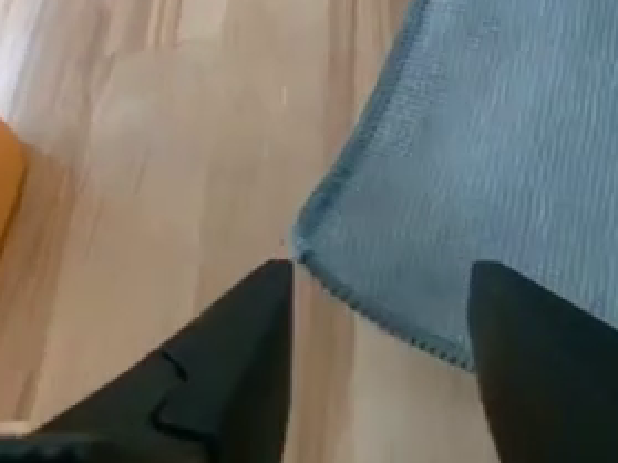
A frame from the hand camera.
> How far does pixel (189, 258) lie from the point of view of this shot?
200 mm
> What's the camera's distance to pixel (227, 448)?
62 mm
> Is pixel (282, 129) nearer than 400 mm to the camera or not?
yes
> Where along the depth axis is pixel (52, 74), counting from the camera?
246 mm
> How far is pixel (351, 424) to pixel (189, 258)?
64 mm
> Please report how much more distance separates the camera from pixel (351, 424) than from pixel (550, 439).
90 mm
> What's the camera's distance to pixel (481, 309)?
98 mm
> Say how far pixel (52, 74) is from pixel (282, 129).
93 mm
